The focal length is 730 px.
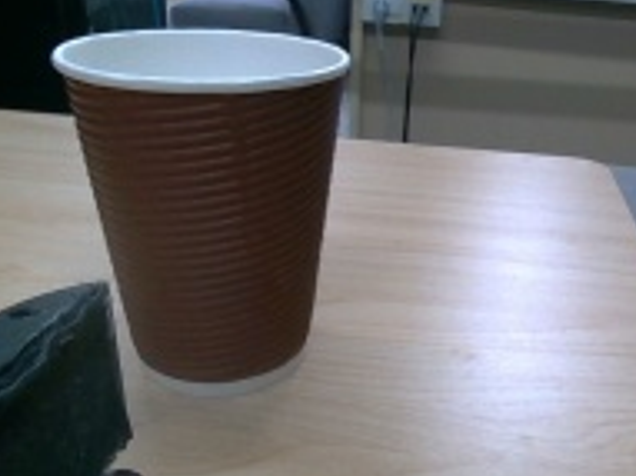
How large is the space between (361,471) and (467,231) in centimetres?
19.8

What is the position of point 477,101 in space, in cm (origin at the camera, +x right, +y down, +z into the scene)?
(36.3, -30.7, 161.1)

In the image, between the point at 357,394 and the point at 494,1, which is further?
the point at 494,1

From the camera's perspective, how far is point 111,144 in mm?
212

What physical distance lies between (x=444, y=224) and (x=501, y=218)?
0.035 meters

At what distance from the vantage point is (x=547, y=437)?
0.741 feet

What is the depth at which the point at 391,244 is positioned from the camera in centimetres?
37.0

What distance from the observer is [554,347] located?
27.7 cm

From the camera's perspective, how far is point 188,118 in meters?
0.200

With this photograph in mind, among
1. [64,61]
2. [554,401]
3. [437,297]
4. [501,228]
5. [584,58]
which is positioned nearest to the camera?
[64,61]

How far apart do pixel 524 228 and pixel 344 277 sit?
11.7 centimetres

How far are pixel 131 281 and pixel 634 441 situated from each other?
0.561ft

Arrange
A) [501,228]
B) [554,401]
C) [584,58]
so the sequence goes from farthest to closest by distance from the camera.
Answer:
[584,58] → [501,228] → [554,401]

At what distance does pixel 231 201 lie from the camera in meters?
0.213

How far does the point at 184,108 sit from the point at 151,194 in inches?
1.16

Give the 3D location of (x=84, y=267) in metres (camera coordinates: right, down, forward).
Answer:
(-0.103, 0.014, 0.344)

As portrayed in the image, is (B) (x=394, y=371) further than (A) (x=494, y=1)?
No

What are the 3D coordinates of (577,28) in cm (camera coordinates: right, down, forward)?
(55.4, -44.7, 149.4)

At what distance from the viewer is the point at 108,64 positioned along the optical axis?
254 mm

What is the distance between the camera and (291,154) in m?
0.215

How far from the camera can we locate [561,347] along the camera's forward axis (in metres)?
0.277

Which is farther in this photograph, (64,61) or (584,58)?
(584,58)

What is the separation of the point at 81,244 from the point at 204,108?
19.1 centimetres
